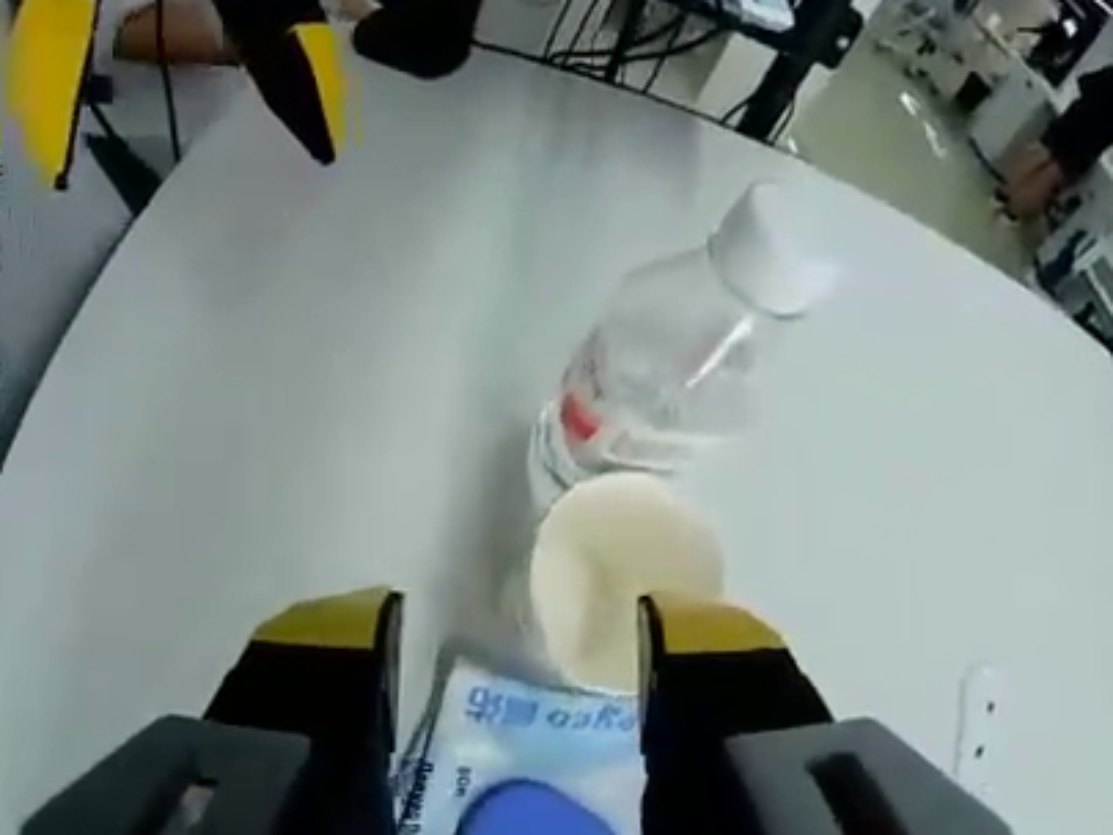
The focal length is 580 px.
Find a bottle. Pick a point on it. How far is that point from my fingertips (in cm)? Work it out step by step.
Where the fingertips would meet: at (562, 579), depth ≈ 12.8 cm
Bottle: at (655, 388), depth ≈ 16.3 cm
Ahead = object depth − fingertip depth = 16.3 − 12.8 = 3.5 cm
Right of the fingertips ≈ 2.9 cm
Down from the fingertips ≈ -4.2 cm
Total distance = √(ahead² + right² + down²) = √(3.5² + 2.9² + (-4.2)²) = 6.2 cm
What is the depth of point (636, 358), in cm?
16.6
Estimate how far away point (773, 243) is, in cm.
12.5
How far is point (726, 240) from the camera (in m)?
0.14
